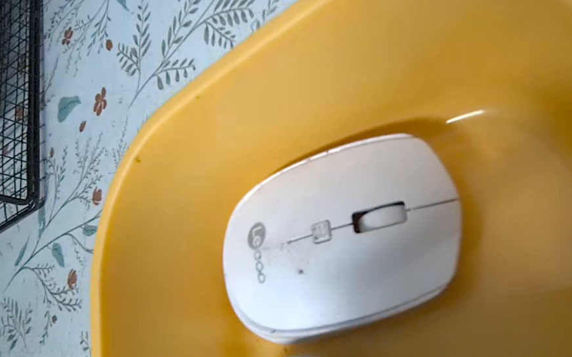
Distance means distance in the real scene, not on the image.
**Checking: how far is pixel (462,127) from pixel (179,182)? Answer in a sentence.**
A string stretched from pixel (462,127) to pixel (179,182) would measure 0.100 m.

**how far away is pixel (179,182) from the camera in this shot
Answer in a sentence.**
The distance between the lens and pixel (179,182) is 0.166 m.

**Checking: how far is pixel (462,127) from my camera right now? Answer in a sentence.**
The z-distance from the camera to pixel (462,127) is 0.142 m.

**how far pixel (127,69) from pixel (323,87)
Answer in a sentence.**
The segment joining pixel (127,69) and pixel (323,87) has a length of 0.204 m.

